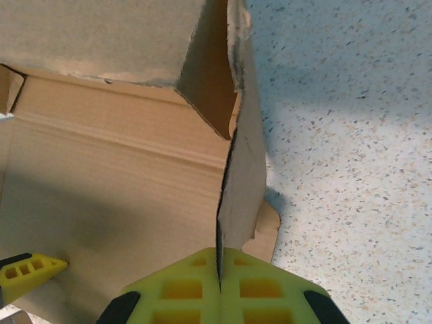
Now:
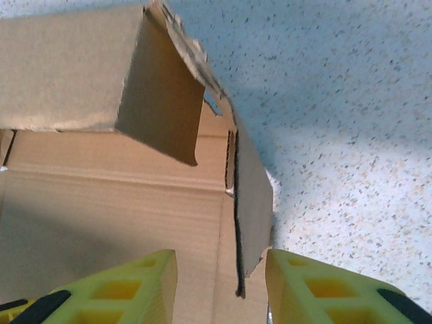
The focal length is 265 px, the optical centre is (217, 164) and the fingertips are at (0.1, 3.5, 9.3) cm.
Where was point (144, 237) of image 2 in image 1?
[154, 206]
